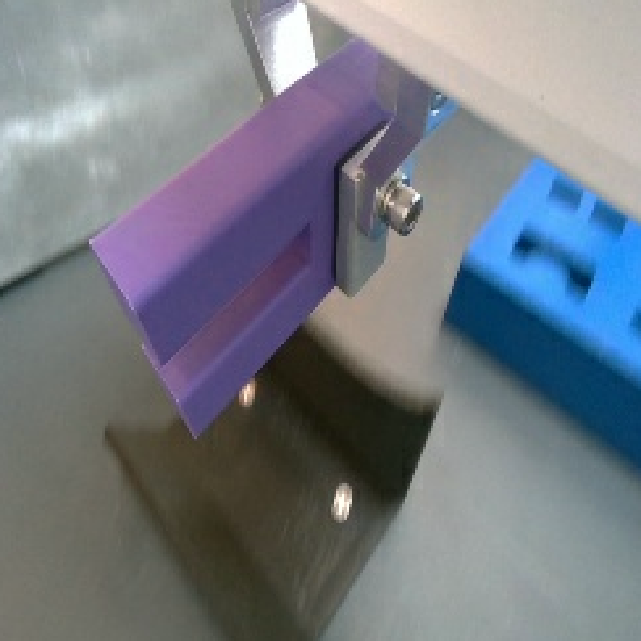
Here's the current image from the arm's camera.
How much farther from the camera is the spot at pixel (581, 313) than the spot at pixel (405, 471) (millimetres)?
44mm
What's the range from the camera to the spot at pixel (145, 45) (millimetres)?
355mm
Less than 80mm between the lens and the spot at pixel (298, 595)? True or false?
false
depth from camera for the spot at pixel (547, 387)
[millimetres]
271mm
